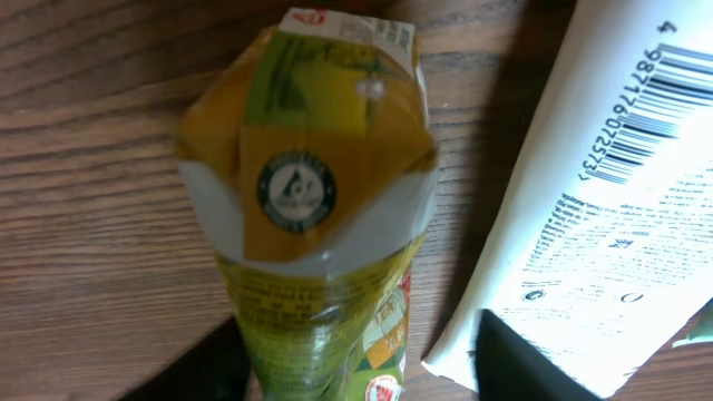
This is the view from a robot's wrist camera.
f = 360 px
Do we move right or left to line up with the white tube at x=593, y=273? Right.
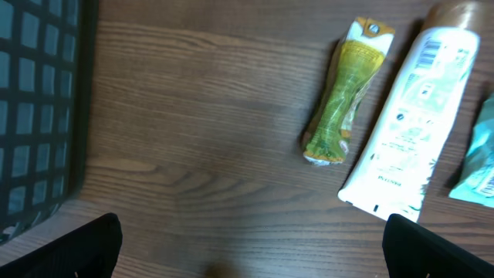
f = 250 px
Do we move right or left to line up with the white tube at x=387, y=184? Right.
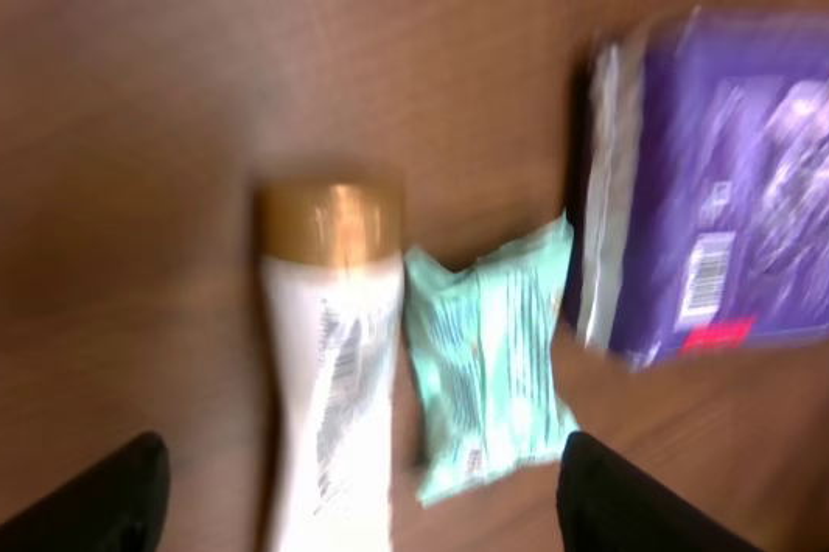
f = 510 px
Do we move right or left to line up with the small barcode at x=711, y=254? Right.
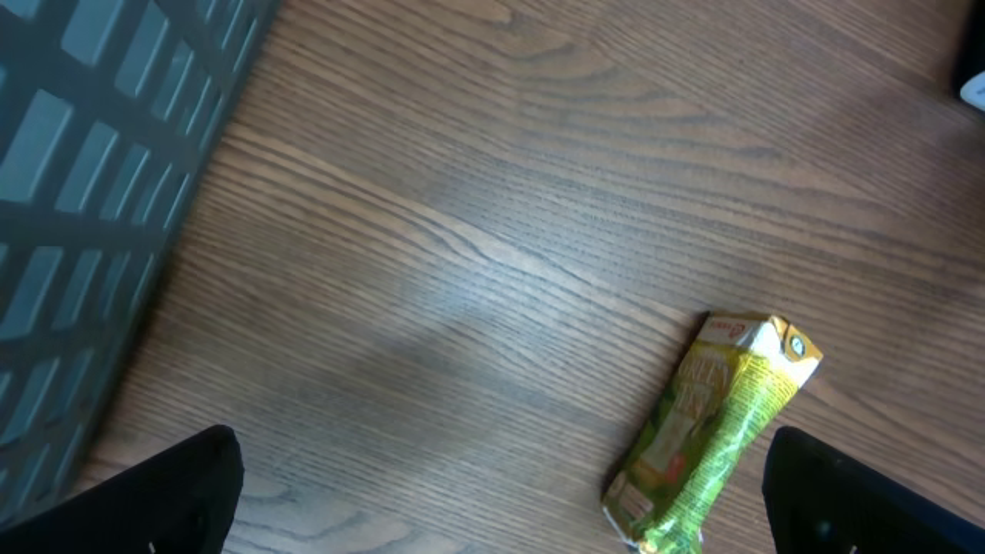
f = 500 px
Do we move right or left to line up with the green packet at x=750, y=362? Right.
